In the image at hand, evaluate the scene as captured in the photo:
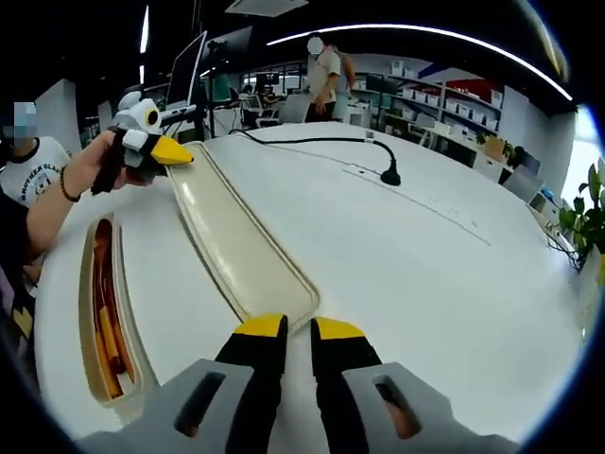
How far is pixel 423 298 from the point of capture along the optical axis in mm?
136

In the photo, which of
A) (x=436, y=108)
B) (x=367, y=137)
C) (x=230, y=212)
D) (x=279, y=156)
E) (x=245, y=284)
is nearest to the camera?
(x=245, y=284)

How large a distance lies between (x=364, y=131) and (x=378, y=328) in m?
0.804

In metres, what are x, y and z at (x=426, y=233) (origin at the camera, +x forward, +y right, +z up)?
(0.208, 0.154, -0.008)

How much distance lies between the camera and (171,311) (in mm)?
118

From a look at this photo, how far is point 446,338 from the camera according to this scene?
4.10 inches

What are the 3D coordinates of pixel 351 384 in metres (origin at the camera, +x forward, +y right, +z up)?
(0.048, 0.016, -0.051)

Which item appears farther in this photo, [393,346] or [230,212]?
[230,212]

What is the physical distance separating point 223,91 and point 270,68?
4548mm

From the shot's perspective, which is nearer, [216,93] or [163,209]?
[163,209]

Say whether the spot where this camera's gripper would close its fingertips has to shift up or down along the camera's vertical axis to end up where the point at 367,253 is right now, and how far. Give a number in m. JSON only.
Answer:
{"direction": "up", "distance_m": 0.031}

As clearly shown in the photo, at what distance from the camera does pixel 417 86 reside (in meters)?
3.042

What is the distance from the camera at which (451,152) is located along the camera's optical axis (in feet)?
7.627

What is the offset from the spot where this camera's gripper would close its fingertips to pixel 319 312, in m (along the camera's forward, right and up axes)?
(0.002, 0.002, -0.004)

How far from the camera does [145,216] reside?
0.697 feet

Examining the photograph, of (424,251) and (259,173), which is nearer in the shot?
(424,251)

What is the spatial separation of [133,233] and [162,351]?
0.165 meters

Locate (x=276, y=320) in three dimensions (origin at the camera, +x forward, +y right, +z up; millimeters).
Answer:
(99, -13, -51)

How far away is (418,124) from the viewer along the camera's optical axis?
11.424 feet

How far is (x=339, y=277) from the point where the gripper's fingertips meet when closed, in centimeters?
3.8

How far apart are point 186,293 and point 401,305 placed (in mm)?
168

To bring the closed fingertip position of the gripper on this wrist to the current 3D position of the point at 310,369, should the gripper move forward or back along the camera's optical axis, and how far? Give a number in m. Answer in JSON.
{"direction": "back", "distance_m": 0.030}

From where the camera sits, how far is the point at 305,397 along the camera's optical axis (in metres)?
0.082

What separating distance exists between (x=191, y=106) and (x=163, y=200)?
34.7 centimetres

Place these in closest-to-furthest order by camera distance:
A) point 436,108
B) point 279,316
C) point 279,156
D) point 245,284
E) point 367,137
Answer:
point 279,316 → point 245,284 → point 367,137 → point 279,156 → point 436,108

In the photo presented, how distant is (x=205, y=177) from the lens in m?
0.190

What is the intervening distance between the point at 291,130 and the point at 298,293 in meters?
0.642
